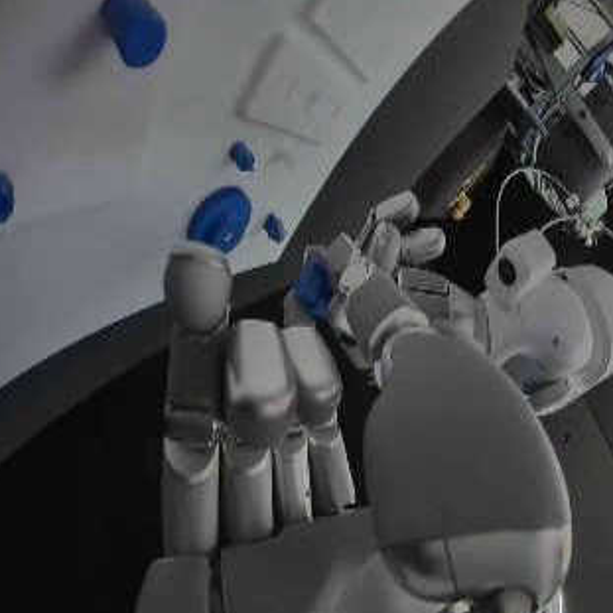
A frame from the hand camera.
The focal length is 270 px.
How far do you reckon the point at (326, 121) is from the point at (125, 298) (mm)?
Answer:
Approx. 210mm.
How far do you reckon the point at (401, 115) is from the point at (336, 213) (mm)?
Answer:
Approx. 165mm.
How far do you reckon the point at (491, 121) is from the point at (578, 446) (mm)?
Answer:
Approx. 1752mm.
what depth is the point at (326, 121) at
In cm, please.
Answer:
Approx. 22.2cm.
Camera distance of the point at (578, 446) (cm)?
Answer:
Approx. 103.6cm.
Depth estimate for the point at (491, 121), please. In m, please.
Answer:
Approx. 0.917m.
